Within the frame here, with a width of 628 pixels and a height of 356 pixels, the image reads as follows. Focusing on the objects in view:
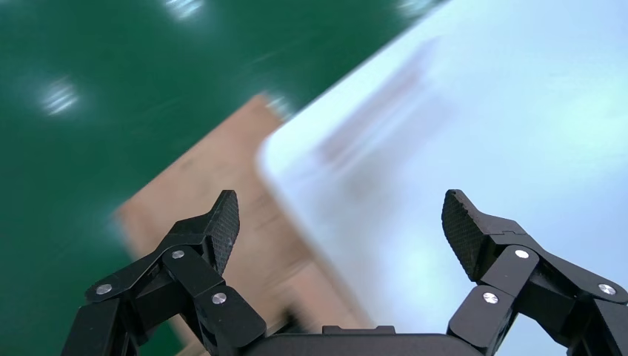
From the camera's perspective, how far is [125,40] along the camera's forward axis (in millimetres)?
418

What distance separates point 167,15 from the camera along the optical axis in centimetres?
41.7

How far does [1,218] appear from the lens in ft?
1.376

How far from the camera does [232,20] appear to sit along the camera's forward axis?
41.2 cm

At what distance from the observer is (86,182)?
1.358 feet

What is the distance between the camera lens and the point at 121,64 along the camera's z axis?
0.419 meters

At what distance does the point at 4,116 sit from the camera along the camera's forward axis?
16.66 inches

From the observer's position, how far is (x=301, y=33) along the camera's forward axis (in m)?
0.407

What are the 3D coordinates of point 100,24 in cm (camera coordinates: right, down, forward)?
(-28.4, -20.8, 42.2)

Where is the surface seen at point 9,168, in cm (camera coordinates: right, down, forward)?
(-40.2, -1.7, 42.1)

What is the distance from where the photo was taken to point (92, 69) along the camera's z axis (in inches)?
16.58

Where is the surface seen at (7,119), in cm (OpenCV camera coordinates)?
(-40.6, -8.3, 42.3)
